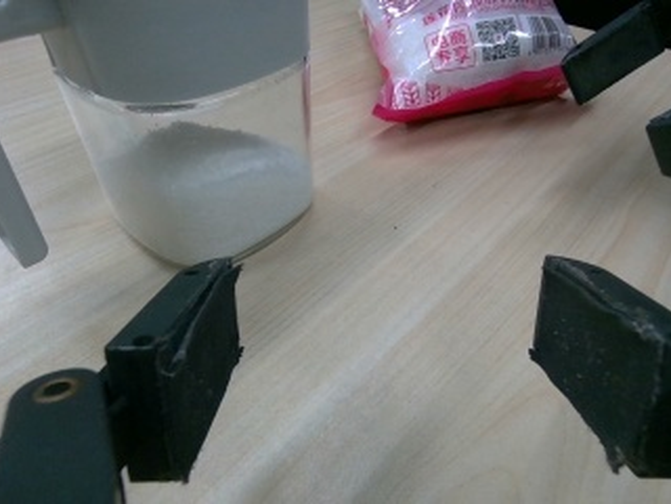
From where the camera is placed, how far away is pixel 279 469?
122 millimetres

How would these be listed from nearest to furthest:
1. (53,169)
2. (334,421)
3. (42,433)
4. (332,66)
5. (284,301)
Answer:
(42,433) → (334,421) → (284,301) → (53,169) → (332,66)

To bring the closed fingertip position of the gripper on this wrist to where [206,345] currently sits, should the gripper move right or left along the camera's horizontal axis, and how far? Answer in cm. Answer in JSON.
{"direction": "left", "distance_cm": 3.6}

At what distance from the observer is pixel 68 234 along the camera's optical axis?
7.51 inches

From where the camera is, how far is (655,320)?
0.067 metres

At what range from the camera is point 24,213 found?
13.4cm

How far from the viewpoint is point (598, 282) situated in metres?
0.081

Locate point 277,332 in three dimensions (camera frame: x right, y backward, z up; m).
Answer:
(-0.019, -0.155, -0.027)

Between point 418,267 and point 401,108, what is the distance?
10.0 centimetres

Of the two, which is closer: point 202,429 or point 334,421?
point 202,429

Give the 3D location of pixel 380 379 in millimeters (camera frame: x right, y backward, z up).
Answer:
(14, -142, -40)

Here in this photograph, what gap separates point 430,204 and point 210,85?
0.374 feet

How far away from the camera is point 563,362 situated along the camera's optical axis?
0.086 metres

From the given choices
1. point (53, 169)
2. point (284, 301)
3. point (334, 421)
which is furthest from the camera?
point (53, 169)

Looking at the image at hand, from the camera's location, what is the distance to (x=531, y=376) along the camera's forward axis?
0.465 feet

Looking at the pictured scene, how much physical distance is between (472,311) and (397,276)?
0.102 ft

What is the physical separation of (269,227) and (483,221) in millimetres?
93

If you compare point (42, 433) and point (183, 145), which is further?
point (183, 145)

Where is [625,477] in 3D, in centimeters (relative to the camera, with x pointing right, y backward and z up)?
(7.9, -11.9, -6.1)

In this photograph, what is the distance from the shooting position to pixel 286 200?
0.585 feet

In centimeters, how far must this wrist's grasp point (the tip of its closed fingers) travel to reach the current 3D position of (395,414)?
4.5

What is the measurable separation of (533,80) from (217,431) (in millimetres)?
237

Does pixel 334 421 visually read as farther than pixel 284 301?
No

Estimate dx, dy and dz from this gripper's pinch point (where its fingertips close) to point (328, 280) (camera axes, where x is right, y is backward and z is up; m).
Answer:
(-0.017, -0.059, -0.003)

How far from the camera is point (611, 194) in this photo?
0.214m

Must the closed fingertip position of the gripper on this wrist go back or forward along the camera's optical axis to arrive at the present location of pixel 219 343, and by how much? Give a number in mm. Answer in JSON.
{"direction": "back", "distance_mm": 26}

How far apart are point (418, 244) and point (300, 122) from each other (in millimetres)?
67
